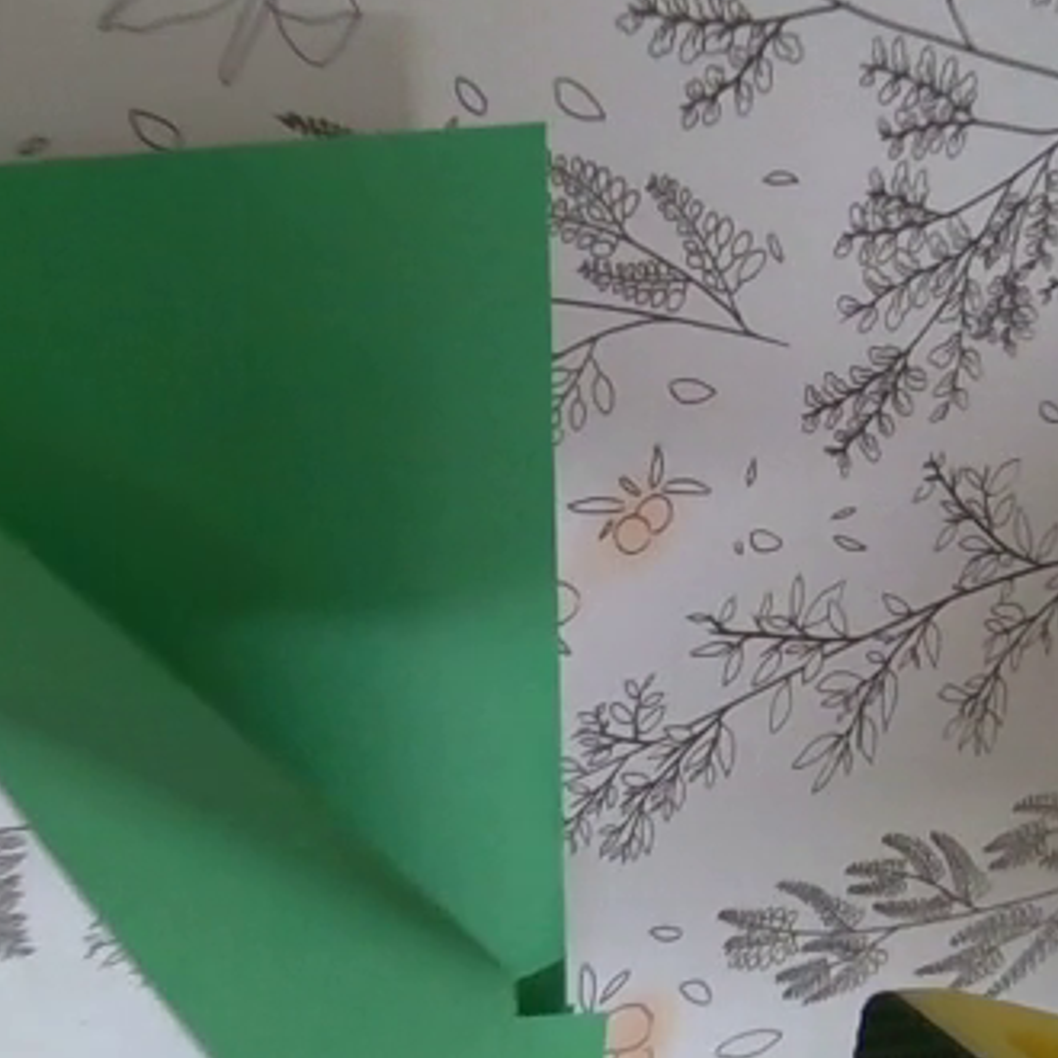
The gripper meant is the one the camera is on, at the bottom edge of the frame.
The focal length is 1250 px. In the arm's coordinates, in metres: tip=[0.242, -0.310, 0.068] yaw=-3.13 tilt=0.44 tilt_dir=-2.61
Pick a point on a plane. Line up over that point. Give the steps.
Plane: pixel (251, 623)
Going straight down, the gripper lands at: (215, 821)
Gap right in the picture: about 0.004 m
Gap up in the picture: about 0.022 m
Picture right, in the arm's axes = (cos(yaw), sin(yaw)) = (cos(-3.13), sin(-3.13)) = (-1.000, -0.012)
Picture up, in the arm's axes = (-sin(yaw), cos(yaw)) = (0.012, -1.000)
Move = gap right * picture right + gap up * picture up = 0.004 * (-1.000, -0.012) + 0.022 * (0.012, -1.000) = (-0.004, -0.022) m
New position = tip + move = (0.242, -0.310) + (-0.004, -0.022) = (0.238, -0.332) m
Length of the move = sqrt((-0.004)^2 + (-0.022)^2) = 0.022 m
Lined up to begin with (within 0.02 m)? 0.022 >= 0.02, so no
